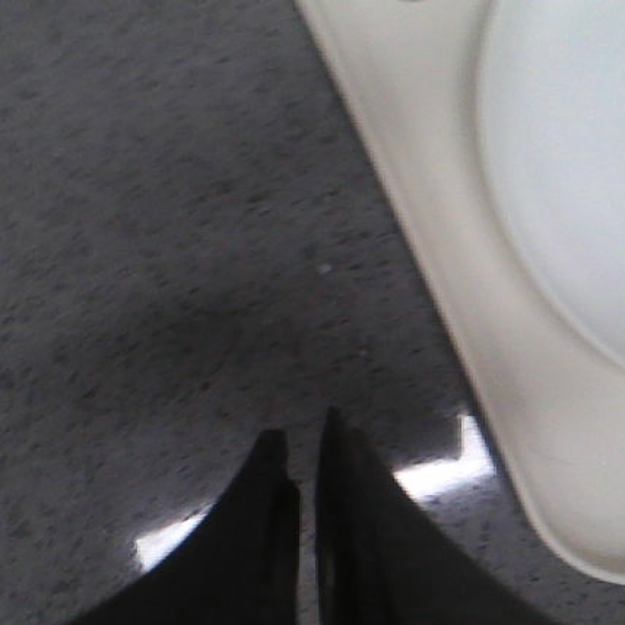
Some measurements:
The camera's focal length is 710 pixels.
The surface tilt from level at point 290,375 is 0 degrees.
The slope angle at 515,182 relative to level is 41 degrees.
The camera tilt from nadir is 3 degrees.
